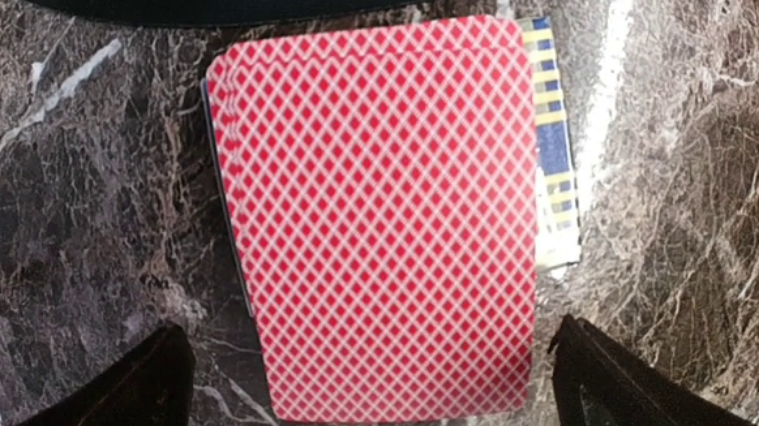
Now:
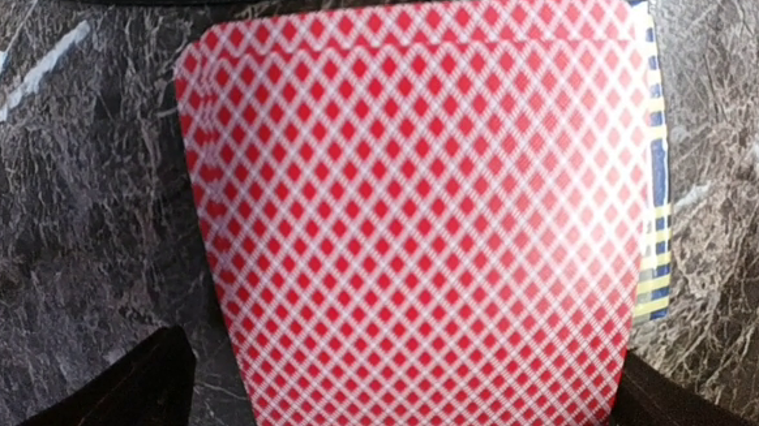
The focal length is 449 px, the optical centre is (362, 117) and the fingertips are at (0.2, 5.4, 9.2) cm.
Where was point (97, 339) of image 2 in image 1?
[117, 306]
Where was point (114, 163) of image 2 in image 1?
[141, 153]
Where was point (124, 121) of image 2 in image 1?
[150, 119]
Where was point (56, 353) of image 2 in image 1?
[78, 324]
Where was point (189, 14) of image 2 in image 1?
[205, 35]
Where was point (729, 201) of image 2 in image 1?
[643, 177]
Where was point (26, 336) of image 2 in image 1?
[50, 312]
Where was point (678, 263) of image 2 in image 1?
[600, 228]
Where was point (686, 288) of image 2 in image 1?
[610, 250]
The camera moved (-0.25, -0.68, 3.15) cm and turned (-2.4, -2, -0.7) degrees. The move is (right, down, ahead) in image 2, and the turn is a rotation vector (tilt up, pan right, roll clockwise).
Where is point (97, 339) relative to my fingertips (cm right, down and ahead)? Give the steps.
Same point in image 1: (117, 306)
Lens distortion: too large to triangulate
Depth by eye ≈ 10.9 cm
Right of the camera ≈ -8.2 cm
Down from the camera ≈ 6.8 cm
Offset = (right, down, depth) - fingertips = (-8.2, 6.8, 10.9) - (0.2, 5.4, 9.2) = (-8.4, 1.4, 1.7) cm
If I closed now, would that point be between the fingertips? no
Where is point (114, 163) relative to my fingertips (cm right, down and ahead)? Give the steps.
Same point in image 1: (141, 153)
Lens distortion: too large to triangulate
Depth by eye ≈ 10.4 cm
Right of the camera ≈ -6.5 cm
Down from the camera ≈ 1.2 cm
Offset = (right, down, depth) - fingertips = (-6.5, 1.2, 10.4) - (0.2, 5.4, 9.2) = (-6.7, -4.2, 1.2) cm
If I closed now, would that point be between the fingertips? no
